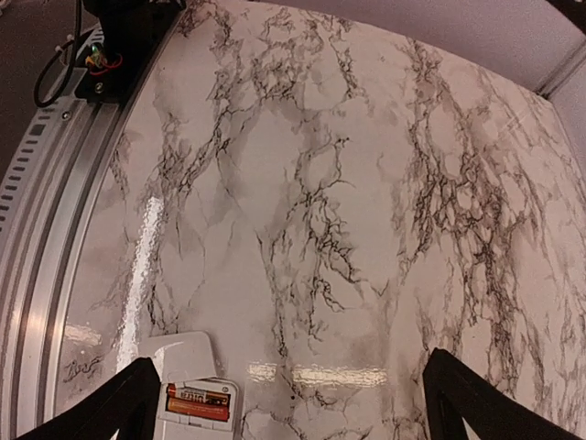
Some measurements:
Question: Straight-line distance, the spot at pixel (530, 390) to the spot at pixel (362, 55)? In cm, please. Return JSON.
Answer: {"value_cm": 46}

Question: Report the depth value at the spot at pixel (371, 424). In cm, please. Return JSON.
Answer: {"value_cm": 21}

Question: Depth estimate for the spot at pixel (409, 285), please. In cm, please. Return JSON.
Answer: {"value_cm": 26}

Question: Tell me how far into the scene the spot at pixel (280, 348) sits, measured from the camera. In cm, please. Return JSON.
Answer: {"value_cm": 22}

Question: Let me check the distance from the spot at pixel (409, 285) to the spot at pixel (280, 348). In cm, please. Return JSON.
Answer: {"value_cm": 13}

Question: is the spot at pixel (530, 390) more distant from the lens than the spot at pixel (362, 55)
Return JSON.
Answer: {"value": false}

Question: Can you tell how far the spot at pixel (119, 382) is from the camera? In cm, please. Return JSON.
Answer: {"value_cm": 7}

